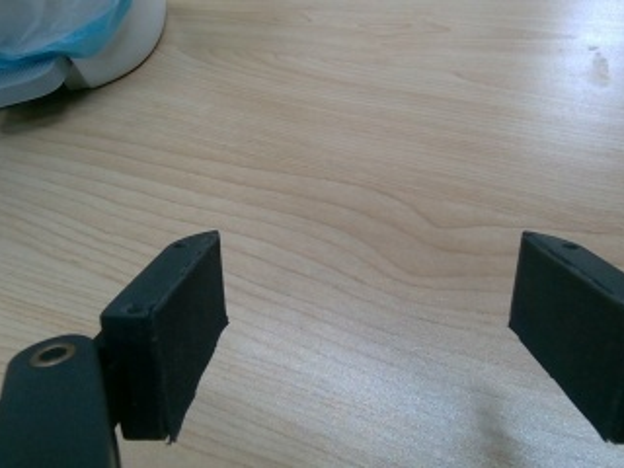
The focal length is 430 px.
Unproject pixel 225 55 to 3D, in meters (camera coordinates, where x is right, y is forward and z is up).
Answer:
(-0.059, 0.290, 0.121)

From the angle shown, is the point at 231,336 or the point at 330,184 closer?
the point at 231,336

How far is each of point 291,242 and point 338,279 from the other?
0.028 m

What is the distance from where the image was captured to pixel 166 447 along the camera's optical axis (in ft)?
0.435

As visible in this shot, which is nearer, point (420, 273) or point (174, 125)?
point (420, 273)

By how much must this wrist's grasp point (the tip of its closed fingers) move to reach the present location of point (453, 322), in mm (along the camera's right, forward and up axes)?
(34, 30, -24)

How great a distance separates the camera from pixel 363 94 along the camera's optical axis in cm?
23.4

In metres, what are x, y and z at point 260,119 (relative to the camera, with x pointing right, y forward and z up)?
(-0.028, 0.235, 0.063)

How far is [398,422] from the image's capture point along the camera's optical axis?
125mm

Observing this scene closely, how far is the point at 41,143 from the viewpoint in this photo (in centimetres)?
25.8

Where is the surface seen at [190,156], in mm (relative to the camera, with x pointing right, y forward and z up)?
(-63, 224, 40)

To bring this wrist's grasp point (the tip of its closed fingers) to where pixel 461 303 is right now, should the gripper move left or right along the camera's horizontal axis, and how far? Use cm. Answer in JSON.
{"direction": "right", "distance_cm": 3.8}

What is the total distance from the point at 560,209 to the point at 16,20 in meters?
0.296

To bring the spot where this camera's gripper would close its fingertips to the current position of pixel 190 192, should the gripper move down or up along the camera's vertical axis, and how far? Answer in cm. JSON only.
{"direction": "up", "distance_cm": 2.7}

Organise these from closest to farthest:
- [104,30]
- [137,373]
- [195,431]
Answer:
[137,373] → [195,431] → [104,30]

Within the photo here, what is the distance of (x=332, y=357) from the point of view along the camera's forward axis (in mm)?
142

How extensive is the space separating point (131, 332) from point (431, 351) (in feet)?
0.329

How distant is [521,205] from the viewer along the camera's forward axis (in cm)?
16.7

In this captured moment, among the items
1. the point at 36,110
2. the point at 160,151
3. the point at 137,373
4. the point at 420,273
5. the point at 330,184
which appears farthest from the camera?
the point at 36,110

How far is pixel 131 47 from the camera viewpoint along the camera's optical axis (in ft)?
0.947

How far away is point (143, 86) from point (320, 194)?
16.5 centimetres

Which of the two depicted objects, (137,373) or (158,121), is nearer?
(137,373)

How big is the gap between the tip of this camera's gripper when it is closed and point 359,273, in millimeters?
50

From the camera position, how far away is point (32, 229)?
0.209 meters

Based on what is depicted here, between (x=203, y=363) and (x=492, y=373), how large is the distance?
3.57 inches

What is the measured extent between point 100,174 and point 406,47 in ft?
0.628

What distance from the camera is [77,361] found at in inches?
2.47
